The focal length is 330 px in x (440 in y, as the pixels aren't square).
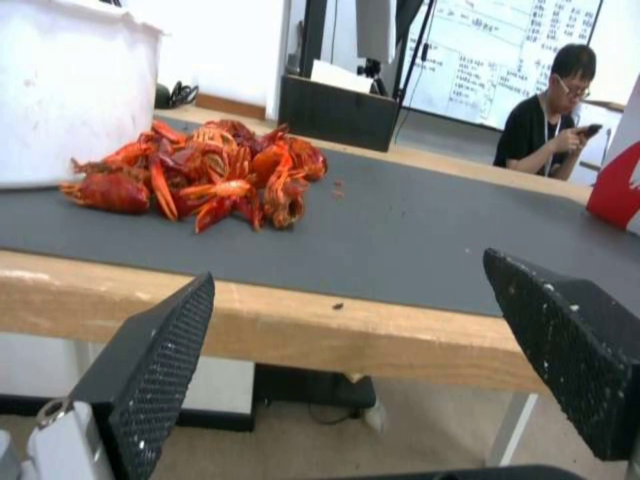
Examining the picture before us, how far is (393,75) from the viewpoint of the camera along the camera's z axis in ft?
8.322

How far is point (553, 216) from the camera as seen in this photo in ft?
1.484

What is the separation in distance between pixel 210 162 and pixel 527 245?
0.994 ft

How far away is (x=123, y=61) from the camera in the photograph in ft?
0.726

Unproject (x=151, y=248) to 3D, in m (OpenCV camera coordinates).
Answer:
(-0.094, 0.002, 0.181)

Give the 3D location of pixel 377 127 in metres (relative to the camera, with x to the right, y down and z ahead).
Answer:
(0.115, -0.173, 0.643)

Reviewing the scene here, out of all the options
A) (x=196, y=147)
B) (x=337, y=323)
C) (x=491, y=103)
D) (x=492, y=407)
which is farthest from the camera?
(x=491, y=103)

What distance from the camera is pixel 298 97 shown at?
0.603 metres

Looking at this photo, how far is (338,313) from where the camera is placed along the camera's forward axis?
16.9cm

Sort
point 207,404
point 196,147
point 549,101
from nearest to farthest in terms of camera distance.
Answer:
point 196,147
point 207,404
point 549,101

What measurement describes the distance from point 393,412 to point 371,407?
0.386 ft

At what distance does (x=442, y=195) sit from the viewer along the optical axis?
42.5cm

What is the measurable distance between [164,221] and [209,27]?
1.917 ft

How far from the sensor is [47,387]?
0.952 metres

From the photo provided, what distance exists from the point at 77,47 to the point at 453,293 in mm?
258

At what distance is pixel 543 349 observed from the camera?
0.088 meters

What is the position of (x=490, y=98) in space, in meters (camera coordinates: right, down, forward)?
(1.408, -0.900, 2.666)

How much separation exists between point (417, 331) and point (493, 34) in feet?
9.754

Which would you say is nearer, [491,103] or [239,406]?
[239,406]

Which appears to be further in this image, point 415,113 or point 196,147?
point 415,113

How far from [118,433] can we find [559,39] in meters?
3.437

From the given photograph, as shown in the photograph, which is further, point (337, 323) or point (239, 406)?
point (239, 406)

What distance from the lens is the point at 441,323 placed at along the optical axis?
17.9 cm
